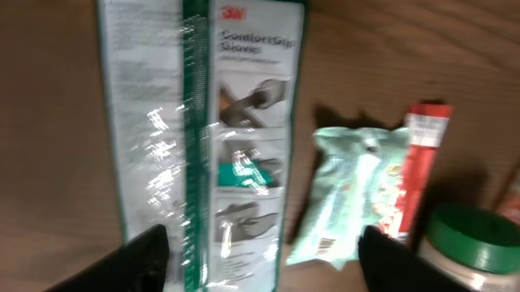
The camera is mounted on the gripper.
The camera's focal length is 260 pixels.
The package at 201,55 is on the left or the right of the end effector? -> Left
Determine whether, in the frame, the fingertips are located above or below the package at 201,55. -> Below
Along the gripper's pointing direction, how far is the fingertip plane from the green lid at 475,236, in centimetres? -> 7.7cm
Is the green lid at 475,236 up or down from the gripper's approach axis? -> Down
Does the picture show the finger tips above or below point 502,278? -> Above
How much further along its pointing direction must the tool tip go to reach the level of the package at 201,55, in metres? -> 0.111m
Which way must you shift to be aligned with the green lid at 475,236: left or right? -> Right
